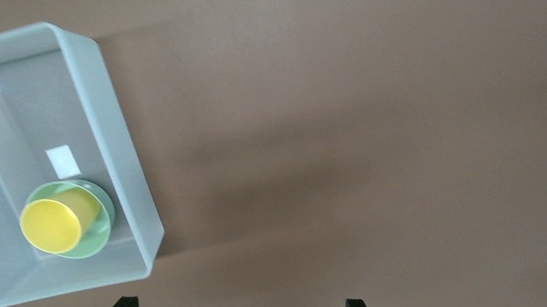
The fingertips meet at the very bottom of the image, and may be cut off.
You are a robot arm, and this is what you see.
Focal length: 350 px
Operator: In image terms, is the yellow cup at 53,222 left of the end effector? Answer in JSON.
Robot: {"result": true}
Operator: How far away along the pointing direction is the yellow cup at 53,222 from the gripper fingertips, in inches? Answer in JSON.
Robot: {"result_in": 11.2}
